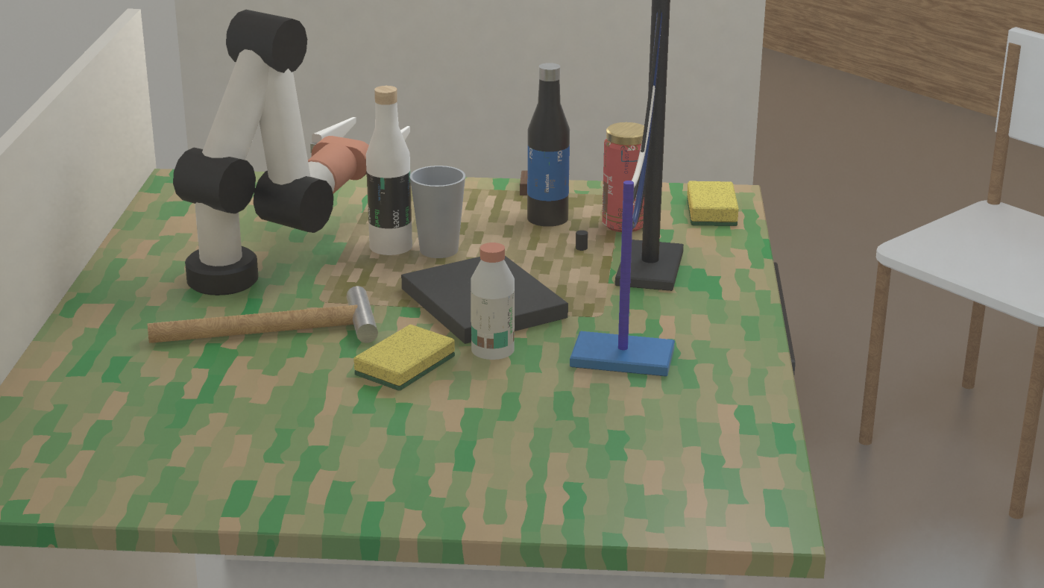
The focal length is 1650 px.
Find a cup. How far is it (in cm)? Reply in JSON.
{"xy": [438, 209], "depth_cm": 224.5}
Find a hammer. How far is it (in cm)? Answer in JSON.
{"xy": [274, 321], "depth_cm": 206.7}
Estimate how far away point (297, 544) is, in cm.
168.6
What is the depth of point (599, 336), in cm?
204.6
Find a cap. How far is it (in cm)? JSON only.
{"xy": [582, 240], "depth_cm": 230.4}
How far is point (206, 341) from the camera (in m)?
2.061
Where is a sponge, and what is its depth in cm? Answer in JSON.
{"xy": [712, 204], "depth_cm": 239.1}
